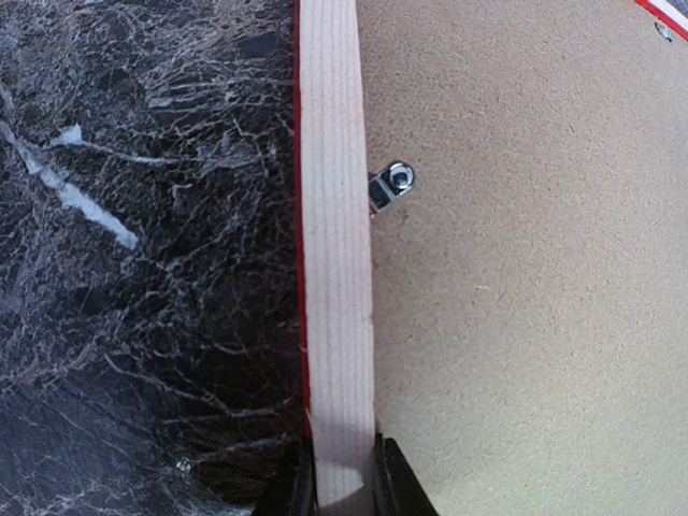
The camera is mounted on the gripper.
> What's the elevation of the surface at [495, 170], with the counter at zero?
About 0.0in.
